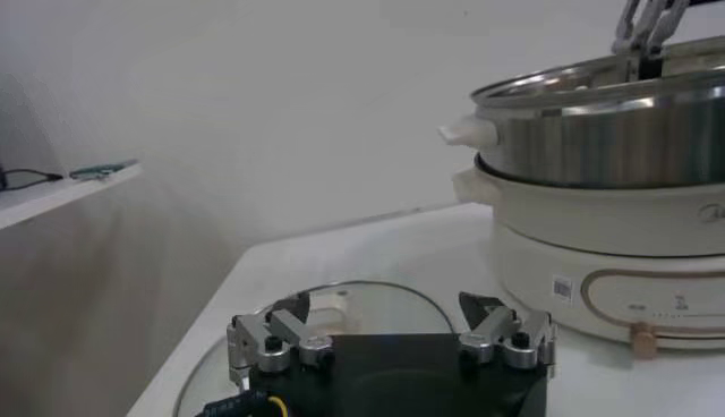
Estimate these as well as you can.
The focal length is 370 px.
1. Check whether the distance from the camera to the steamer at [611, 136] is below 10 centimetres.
no
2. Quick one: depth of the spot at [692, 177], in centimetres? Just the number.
24.0
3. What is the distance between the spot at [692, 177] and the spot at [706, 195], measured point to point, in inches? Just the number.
0.6
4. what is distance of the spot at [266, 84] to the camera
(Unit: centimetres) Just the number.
64.4
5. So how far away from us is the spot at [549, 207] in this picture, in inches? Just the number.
12.0
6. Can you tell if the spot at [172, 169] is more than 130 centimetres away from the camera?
no
